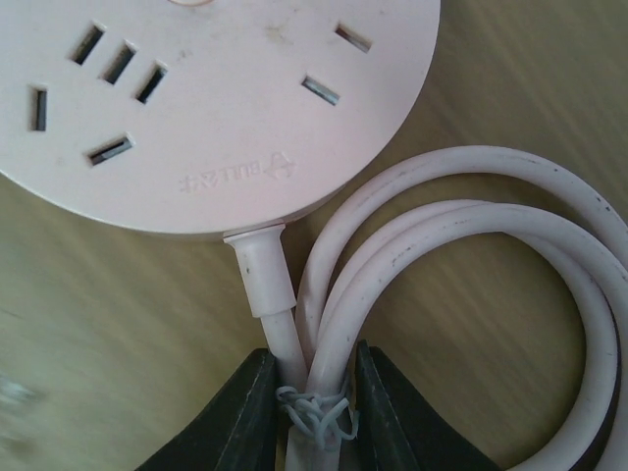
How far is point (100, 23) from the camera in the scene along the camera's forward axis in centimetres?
6.8

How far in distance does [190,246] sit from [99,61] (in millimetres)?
45

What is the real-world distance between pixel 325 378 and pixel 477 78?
9.3cm

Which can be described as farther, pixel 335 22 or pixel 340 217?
pixel 340 217

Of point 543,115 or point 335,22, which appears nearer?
point 335,22

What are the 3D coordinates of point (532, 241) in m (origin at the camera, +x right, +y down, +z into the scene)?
(0.059, 0.001, 0.104)

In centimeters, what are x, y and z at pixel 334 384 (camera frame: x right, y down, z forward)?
(0.4, 3.1, 8.0)

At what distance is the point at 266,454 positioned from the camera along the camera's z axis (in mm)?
80

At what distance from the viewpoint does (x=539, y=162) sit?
3.99 inches

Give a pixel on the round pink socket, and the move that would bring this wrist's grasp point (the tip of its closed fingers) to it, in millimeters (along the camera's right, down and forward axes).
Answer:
(217, 109), offset (-18, -56, -26)

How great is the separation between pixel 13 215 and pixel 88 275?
0.02 metres

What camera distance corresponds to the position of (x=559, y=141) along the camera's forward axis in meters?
0.11

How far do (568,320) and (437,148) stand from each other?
0.06 m

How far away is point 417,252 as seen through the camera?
88 millimetres

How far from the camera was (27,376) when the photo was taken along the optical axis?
3.55 inches

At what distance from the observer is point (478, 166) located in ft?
0.33

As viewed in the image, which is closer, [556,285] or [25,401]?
[25,401]

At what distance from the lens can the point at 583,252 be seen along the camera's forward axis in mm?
99
